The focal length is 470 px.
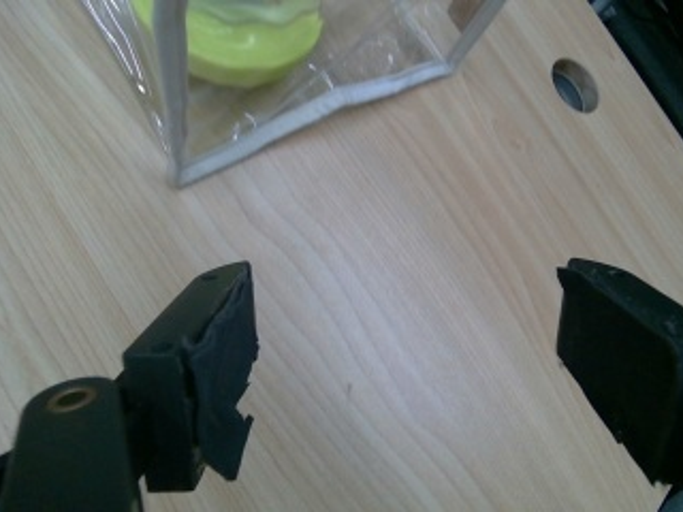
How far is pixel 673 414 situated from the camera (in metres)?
0.064

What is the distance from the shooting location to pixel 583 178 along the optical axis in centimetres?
32.8

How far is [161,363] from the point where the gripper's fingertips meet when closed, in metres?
0.062

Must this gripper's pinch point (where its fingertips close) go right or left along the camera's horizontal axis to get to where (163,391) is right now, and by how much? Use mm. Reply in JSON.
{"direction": "left", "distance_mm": 41}

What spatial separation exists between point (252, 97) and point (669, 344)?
231 millimetres

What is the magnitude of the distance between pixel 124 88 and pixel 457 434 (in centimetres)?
24.0

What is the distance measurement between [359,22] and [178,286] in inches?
7.79

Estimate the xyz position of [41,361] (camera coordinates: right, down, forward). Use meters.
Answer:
(-0.117, 0.042, 0.189)

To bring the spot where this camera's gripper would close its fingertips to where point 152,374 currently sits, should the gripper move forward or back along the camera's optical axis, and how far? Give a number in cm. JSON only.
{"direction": "back", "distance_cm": 4.6}

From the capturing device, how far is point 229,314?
0.083 m

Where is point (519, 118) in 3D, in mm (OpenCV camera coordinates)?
(127, -98, 321)

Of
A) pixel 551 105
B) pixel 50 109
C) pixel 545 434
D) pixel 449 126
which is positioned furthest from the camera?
pixel 551 105

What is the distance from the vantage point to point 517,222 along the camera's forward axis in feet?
0.962

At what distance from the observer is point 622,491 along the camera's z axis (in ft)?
0.870

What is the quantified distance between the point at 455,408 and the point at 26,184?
22.7 centimetres

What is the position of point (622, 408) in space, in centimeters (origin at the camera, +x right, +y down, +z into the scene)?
(4.8, 2.6, 7.6)

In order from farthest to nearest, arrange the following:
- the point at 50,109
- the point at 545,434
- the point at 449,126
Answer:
the point at 449,126 > the point at 545,434 > the point at 50,109

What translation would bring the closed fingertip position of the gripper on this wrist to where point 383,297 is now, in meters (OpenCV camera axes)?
(0.006, 0.016, 0.134)

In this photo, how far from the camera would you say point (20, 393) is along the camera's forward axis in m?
0.184

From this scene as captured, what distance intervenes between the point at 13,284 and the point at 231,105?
0.128 metres

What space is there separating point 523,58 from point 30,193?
32.6cm

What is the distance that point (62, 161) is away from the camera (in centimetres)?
21.1

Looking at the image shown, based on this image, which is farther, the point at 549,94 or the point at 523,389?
the point at 549,94

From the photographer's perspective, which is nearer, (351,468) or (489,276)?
(351,468)

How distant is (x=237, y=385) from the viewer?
3.46 inches

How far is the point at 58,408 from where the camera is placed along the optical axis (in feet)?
0.208
